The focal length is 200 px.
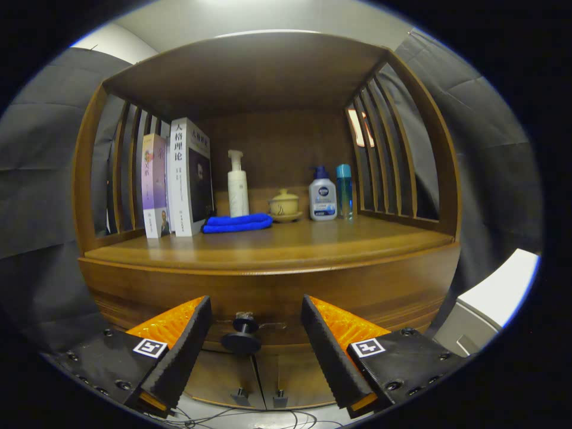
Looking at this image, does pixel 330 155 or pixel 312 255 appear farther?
pixel 330 155

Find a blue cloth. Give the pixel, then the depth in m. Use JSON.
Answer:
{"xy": [237, 223], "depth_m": 0.356}

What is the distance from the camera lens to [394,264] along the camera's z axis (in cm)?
17.6

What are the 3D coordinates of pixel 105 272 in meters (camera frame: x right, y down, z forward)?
(-0.237, 0.088, 0.165)

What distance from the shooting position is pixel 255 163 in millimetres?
505

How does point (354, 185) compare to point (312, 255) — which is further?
point (354, 185)

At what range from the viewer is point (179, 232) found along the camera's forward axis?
0.317 meters

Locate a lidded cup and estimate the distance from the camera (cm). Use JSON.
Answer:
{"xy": [283, 204], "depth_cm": 42.1}

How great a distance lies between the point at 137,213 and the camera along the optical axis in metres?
0.322

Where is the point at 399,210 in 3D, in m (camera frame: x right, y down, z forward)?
(0.215, -0.012, 0.325)

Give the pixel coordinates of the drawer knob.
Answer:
(242,338)

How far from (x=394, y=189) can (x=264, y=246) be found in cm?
27.2

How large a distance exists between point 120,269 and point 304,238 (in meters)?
0.252

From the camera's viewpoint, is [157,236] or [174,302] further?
[157,236]

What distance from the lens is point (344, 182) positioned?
0.427 m

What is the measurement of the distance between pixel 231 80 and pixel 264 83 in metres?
0.075

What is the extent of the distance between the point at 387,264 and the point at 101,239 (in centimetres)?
41.3

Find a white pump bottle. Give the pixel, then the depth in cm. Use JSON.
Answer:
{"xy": [238, 185], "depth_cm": 40.8}

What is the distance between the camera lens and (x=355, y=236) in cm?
25.8

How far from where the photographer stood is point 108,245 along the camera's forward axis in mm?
227

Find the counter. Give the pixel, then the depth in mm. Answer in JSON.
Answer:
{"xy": [352, 238], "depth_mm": 249}

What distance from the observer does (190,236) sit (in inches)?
12.44
